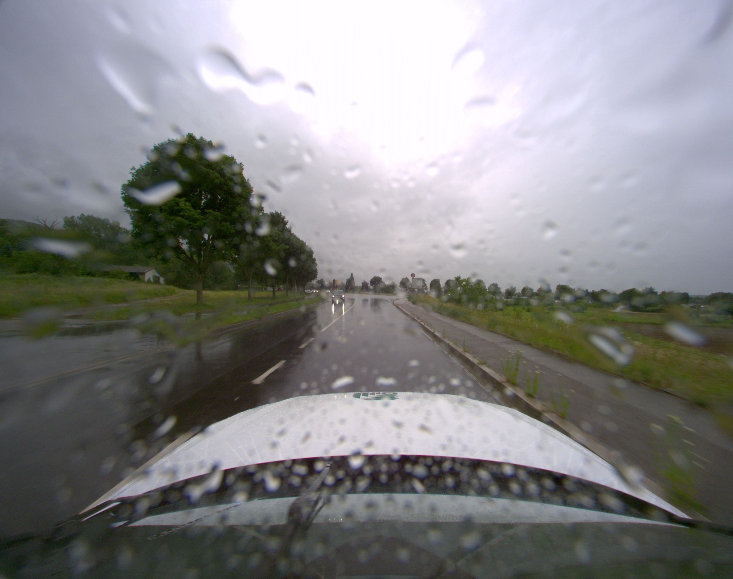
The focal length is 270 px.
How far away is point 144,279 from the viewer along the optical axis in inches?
2732

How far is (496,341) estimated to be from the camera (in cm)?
725

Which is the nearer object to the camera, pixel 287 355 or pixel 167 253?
pixel 287 355

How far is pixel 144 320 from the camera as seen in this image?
12987 mm

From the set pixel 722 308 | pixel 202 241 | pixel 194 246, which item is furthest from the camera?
pixel 722 308

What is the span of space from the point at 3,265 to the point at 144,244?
7815 cm

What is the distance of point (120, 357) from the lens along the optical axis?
6.41m

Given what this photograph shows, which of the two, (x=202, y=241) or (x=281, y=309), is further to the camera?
(x=202, y=241)

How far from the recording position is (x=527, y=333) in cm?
794

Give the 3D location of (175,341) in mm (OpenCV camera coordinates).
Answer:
(-6645, 1786, 9310)

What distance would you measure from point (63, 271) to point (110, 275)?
13.5m

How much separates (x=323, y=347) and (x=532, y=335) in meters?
5.66

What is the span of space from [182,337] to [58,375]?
448 centimetres

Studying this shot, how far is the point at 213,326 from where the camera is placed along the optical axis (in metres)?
10.3

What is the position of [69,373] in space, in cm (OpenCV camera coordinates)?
(-578, 161, 525)

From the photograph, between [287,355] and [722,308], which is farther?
[722,308]

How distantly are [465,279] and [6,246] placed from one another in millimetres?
126060

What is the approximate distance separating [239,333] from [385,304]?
2835cm

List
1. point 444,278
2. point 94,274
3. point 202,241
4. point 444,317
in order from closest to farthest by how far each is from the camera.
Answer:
point 444,317
point 202,241
point 444,278
point 94,274

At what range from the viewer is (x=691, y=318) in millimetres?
68146

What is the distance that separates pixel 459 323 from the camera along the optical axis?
39.2 ft

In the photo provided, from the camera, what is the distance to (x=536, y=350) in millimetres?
6184

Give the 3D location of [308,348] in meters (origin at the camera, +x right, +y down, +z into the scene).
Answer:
(-1.70, 1.61, 7.35)
